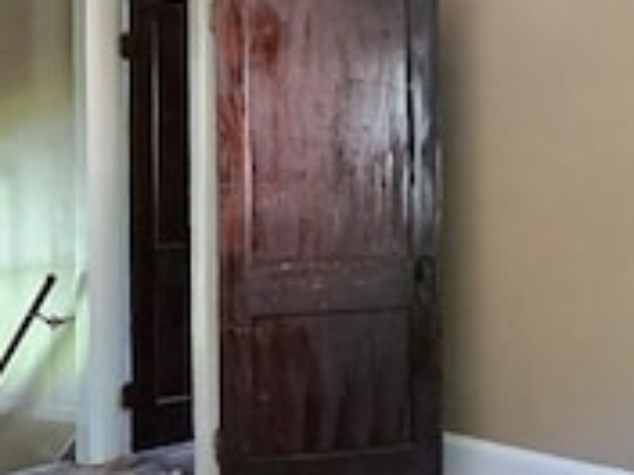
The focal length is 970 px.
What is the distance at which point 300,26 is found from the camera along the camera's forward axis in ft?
11.7

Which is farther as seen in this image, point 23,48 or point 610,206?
point 23,48

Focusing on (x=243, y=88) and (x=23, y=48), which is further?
(x=23, y=48)

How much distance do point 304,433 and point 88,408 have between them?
1372mm

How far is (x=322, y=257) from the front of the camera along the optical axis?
3640 mm

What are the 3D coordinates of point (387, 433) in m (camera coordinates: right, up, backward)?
(0.29, -0.73, -3.70)

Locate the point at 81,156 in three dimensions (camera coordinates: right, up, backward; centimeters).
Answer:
(-97, 37, -476)

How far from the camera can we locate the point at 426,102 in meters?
3.66

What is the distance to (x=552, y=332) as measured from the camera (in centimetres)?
348

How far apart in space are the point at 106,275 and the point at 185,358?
20.8 inches

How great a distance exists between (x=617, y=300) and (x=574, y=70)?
835 millimetres

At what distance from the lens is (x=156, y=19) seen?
4753mm

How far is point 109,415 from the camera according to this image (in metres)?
4.69

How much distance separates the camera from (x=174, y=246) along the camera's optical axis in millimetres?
4794

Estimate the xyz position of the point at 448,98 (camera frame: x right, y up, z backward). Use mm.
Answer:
(533, 551, -3844)

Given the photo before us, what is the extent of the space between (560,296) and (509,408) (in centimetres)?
50

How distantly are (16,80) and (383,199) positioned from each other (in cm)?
222

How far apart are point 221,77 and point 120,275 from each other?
1458 millimetres

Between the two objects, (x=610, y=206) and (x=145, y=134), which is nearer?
(x=610, y=206)

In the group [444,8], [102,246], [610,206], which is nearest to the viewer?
[610,206]

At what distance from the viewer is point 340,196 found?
11.9 feet

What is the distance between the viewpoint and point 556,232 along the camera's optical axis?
345cm

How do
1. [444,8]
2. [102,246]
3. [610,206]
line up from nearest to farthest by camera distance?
[610,206] < [444,8] < [102,246]
